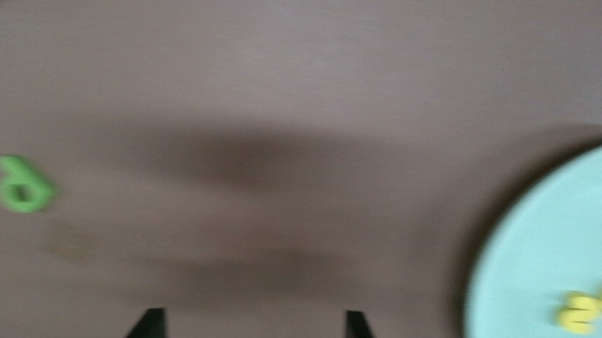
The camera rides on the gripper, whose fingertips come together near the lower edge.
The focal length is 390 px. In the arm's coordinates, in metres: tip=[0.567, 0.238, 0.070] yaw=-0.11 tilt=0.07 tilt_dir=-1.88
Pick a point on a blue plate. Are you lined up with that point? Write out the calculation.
Blue plate: pixel (540, 255)
Going straight down, the gripper lands at: (266, 260)
Gap right in the image ~ 0.164 m
Gap up in the image ~ 0.005 m
Image right, in the arm's axes = (cos(yaw), sin(yaw)) = (cos(-0.11), sin(-0.11)) = (0.994, -0.110)
Image up, in the arm's axes = (-sin(yaw), cos(yaw)) = (0.110, 0.994)
Move = gap right * image right + gap up * image up = 0.164 * (0.994, -0.110) + 0.005 * (0.110, 0.994) = (0.164, -0.013) m
Target = tip + move = (0.567, 0.238) + (0.164, -0.013) = (0.731, 0.225) m
Distance to move = sqrt(0.164**2 + (-0.013)**2) = 0.165 m
Lined up (within 0.02 m)? 0.165 >= 0.02, so no
